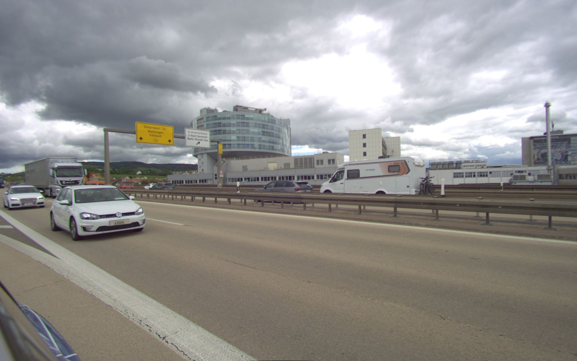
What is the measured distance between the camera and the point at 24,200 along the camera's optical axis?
19.4m

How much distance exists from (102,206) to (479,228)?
10705mm

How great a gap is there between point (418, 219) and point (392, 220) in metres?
0.75

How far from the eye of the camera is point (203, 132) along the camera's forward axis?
41573 mm

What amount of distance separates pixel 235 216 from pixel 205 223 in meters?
1.67

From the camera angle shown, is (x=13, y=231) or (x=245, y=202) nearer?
(x=13, y=231)

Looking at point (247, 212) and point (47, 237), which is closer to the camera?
point (47, 237)

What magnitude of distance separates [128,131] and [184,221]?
28683mm

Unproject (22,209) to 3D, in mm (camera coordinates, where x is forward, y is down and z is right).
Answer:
(18399, 1798, -16051)

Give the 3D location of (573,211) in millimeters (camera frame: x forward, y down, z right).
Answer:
(6941, 731, 6705)

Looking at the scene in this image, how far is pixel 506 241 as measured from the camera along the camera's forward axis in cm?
639

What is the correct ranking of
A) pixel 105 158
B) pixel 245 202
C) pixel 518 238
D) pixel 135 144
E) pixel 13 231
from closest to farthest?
pixel 518 238 → pixel 13 231 → pixel 245 202 → pixel 105 158 → pixel 135 144

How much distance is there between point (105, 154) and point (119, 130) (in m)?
3.07

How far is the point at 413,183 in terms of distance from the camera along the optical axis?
1663cm

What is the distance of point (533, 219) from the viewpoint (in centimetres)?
845

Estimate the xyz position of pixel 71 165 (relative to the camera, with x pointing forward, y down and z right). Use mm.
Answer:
(30508, -1332, -21672)

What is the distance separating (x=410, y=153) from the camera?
56.0 ft

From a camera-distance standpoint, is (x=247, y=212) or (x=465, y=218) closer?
(x=465, y=218)

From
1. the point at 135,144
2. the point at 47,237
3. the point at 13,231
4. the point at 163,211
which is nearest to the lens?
the point at 47,237

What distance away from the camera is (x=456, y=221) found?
28.0ft

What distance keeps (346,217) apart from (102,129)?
3229cm

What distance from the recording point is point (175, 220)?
11.1 metres

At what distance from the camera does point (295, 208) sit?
1342 centimetres
